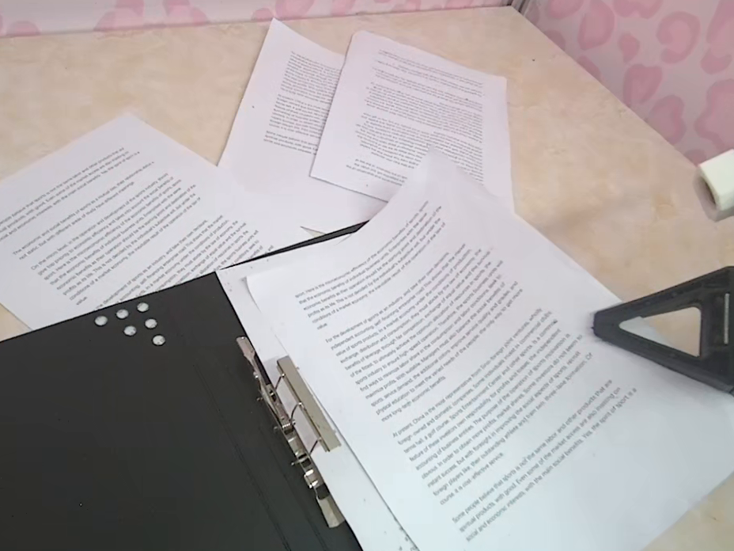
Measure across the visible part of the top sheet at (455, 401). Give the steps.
Actual size: about 21.3 cm
Edge pixels: (370, 478), (594, 278)
Size in pixels = sqrt((594 - 370)^2 + (478 - 278)^2) = 300 px
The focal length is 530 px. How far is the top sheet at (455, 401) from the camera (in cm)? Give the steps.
Distance = focal length * actual size / size in pixels = 530 * 21.3 / 300 = 37.6 cm
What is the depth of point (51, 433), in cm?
32.5
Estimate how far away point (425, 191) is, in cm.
49.3
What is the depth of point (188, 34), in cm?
61.2
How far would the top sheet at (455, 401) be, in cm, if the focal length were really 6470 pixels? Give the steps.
Distance = focal length * actual size / size in pixels = 6470 * 21.3 / 300 = 459.4 cm
